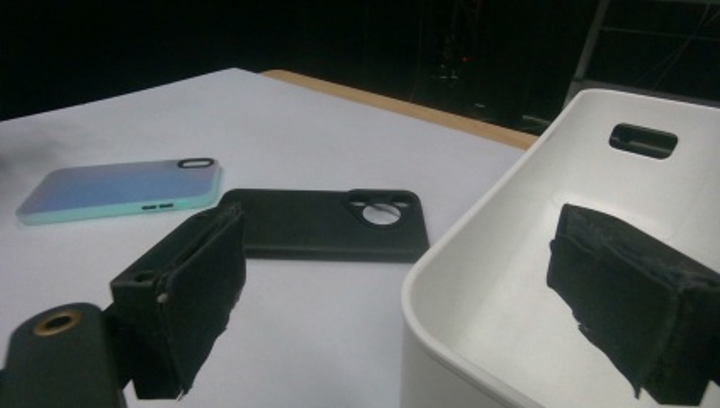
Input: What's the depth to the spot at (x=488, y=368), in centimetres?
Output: 19 cm
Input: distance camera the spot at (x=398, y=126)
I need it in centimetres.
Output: 45 cm
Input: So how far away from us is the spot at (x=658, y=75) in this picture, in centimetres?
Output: 140 cm
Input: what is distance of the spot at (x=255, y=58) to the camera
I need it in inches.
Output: 56 in
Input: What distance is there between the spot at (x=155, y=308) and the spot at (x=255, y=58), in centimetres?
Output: 153 cm
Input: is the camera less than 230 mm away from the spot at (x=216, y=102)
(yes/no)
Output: No
